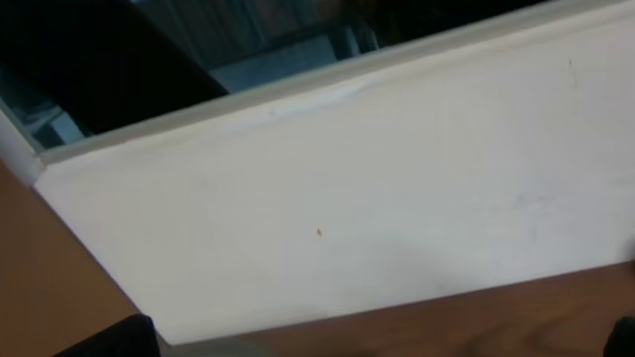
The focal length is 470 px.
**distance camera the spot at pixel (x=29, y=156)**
Close to 71.2 centimetres.

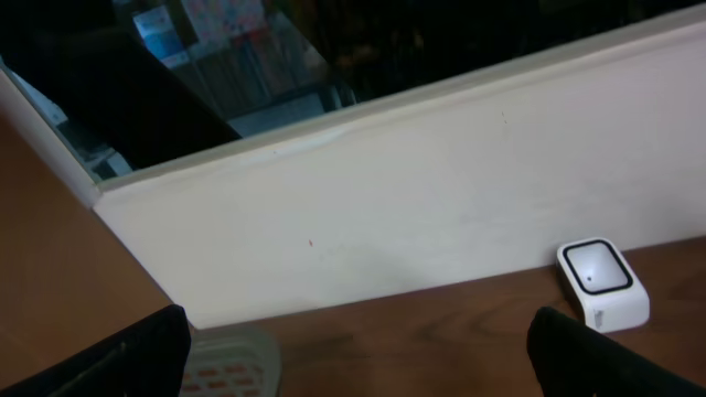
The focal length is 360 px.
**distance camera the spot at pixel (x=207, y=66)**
Close to 55.6 centimetres.

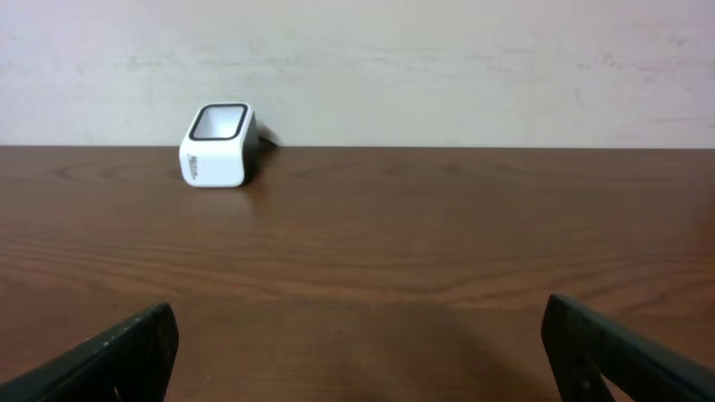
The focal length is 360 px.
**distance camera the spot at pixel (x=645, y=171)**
Close to 50.2 centimetres.

